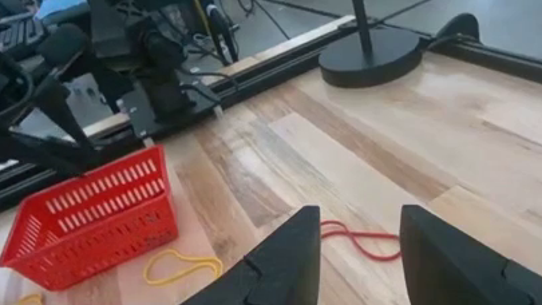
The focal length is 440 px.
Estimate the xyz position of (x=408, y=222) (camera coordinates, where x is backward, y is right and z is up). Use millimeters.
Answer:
(-96, 31, -16)

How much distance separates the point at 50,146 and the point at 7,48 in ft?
2.625

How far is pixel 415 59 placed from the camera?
0.596m

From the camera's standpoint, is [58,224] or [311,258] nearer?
[311,258]

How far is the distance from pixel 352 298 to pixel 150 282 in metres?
0.187

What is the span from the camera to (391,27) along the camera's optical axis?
0.686 m

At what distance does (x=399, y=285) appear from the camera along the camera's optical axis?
12.27 inches

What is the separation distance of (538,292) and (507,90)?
1.607 feet

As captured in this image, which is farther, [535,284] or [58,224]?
[58,224]

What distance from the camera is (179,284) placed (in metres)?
0.389

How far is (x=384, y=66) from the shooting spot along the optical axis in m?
0.577

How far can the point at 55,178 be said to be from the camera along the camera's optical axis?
0.621 m

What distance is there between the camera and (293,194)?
443mm

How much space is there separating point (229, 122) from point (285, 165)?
16.7 centimetres

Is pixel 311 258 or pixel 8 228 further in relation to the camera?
pixel 8 228

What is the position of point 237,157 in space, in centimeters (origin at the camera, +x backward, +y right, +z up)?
(-53.9, -3.9, -0.6)

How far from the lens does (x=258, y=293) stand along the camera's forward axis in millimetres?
64
